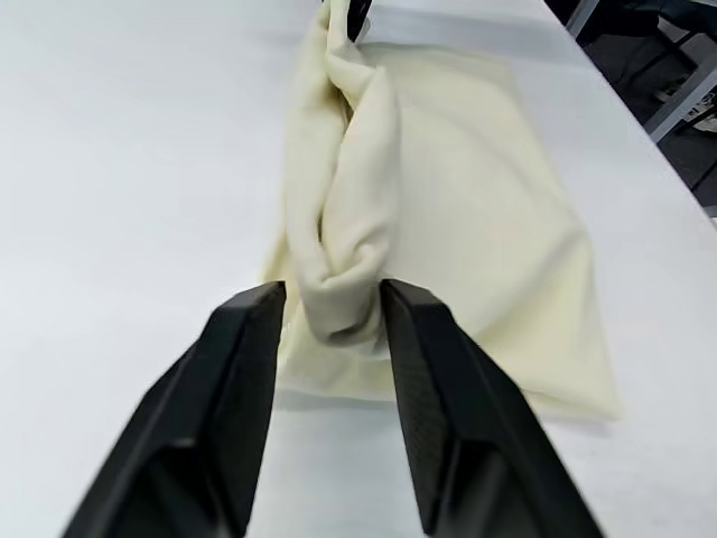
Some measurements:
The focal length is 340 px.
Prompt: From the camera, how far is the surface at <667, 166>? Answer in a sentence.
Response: It's roughly 23.0 centimeters from the lens.

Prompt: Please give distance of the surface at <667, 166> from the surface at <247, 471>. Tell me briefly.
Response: Around 30.8 centimeters.

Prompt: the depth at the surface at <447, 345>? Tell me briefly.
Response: 6.5 centimeters.

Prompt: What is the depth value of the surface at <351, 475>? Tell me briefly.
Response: 10.8 centimeters from the camera.

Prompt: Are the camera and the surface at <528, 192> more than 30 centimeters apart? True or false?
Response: false

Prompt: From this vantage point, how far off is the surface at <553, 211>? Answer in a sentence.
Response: The surface at <553, 211> sits about 18.0 centimeters away.

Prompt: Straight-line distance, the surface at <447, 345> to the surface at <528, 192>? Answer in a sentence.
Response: They're about 15.6 centimeters apart.

